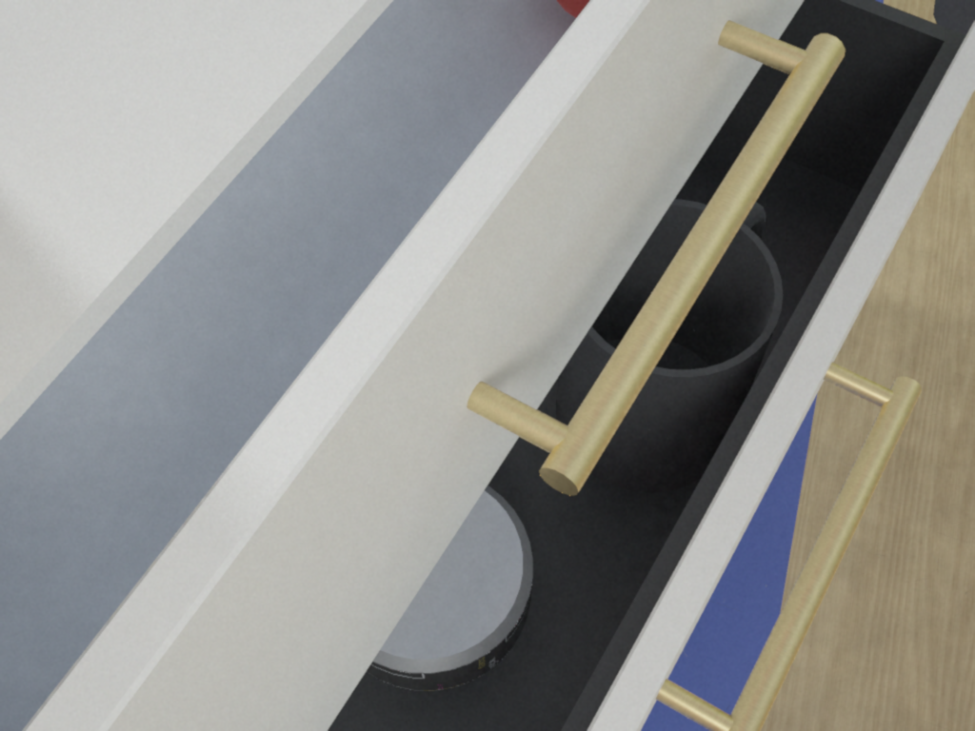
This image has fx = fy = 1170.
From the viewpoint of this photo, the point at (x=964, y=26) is 0.717 metres away.
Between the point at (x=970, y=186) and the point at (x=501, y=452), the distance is 1.600 metres.
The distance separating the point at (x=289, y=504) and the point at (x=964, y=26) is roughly 0.643 metres.
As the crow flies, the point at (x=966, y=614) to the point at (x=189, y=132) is 1.394 metres.
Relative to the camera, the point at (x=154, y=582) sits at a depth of 0.202 metres.
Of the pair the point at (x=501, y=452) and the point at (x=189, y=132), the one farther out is the point at (x=501, y=452).
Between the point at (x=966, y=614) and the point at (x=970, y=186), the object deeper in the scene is the point at (x=970, y=186).
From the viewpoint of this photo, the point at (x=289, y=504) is 0.217 metres away.
